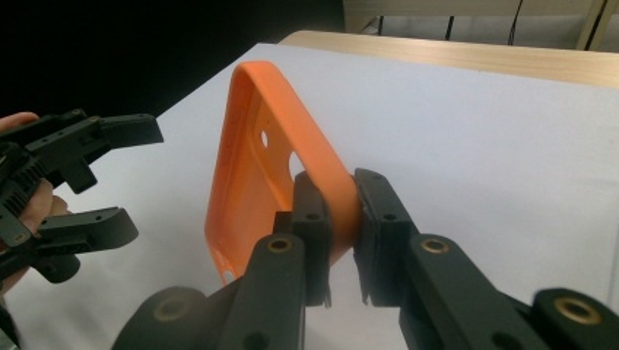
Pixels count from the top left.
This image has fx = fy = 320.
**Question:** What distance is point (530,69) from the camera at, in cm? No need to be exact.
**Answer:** Approx. 38 centimetres.

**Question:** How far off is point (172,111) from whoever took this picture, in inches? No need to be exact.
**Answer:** Approx. 20 inches.

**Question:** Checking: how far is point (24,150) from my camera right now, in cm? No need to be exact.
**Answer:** Approx. 20 centimetres.

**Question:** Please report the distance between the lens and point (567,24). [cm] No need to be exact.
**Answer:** Approx. 124 centimetres.

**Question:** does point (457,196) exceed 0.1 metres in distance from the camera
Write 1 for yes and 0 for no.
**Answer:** 1

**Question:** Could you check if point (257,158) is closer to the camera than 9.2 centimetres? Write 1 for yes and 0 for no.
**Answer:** 0

